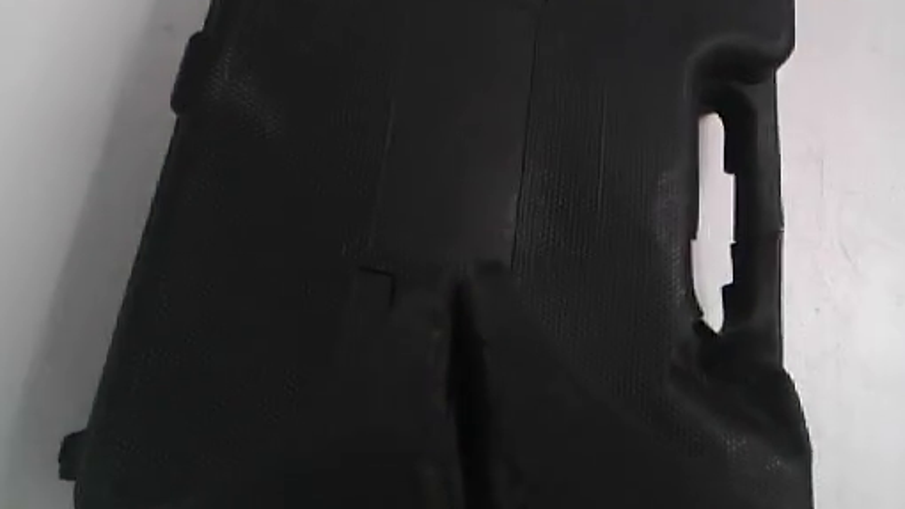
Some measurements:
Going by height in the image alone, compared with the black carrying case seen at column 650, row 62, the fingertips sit lower.
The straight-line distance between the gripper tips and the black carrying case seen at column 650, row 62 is 21 cm.
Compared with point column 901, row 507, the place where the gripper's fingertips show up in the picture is higher.
